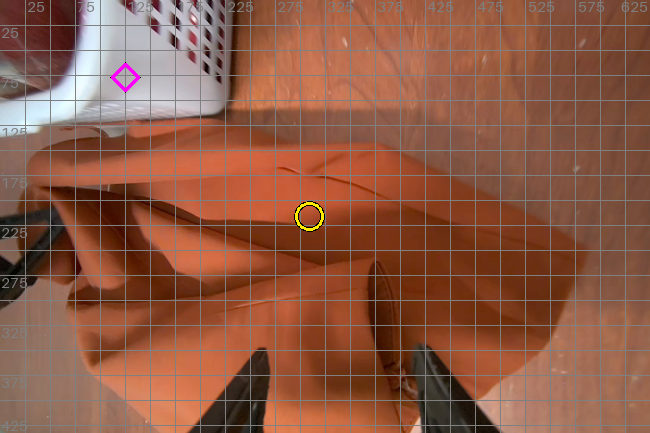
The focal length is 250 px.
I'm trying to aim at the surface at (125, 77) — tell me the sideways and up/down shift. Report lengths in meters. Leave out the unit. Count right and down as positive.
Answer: -0.115, -0.092
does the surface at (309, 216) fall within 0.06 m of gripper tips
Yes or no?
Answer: No
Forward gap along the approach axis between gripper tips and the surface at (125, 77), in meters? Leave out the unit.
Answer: 0.082
